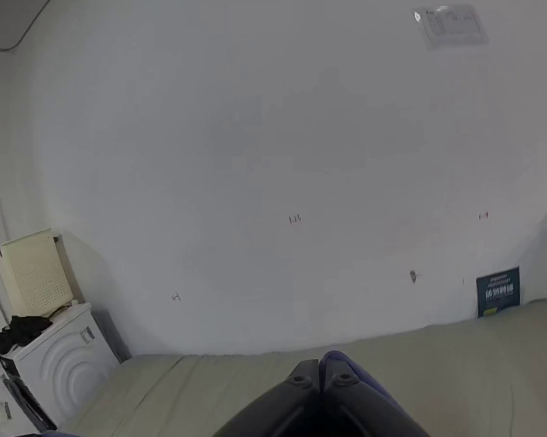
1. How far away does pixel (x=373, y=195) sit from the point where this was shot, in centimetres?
78.9
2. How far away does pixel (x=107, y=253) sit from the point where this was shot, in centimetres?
124.8
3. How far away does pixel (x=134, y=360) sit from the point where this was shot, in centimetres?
117.3
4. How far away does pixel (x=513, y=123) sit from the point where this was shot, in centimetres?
59.1
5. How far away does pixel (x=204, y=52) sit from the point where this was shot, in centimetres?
88.3
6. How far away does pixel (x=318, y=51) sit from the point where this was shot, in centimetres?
76.1
